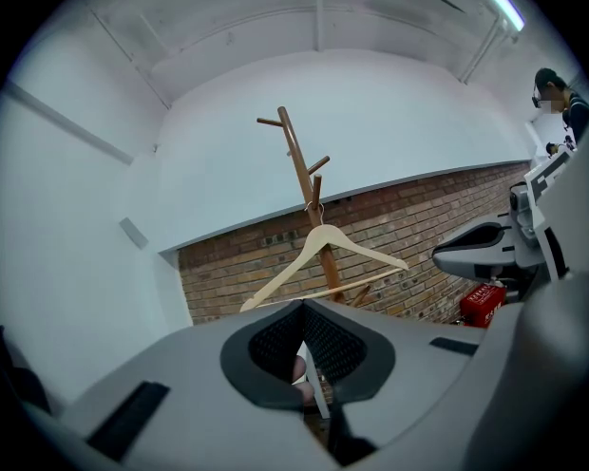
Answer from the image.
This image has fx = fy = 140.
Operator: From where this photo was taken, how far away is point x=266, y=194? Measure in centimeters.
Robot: Approximately 69.5 cm.
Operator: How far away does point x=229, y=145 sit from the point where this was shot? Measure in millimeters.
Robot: Close to 756 mm.
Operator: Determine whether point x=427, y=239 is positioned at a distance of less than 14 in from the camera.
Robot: No
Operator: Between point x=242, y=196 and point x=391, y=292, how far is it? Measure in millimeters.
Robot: Looks like 979 mm.
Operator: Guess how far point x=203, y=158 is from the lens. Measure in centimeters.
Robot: I'd say 77.5 cm.
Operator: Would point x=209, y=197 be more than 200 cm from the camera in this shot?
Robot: No
